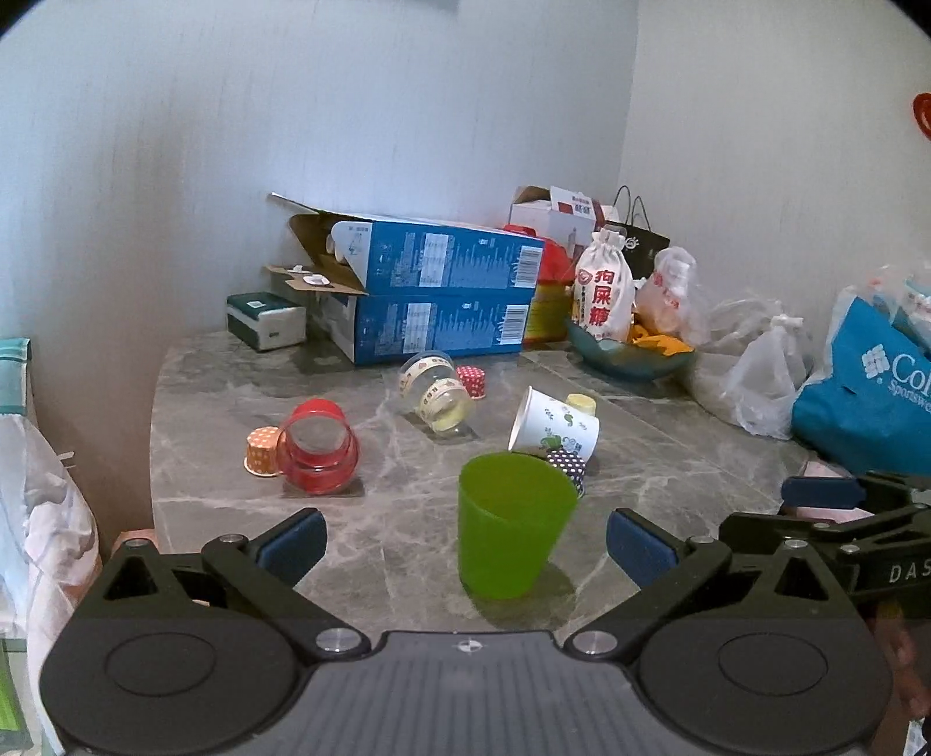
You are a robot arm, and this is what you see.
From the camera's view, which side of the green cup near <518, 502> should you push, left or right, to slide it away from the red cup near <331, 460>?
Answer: Left.
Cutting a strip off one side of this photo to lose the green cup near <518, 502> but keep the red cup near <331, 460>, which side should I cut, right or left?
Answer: Right.
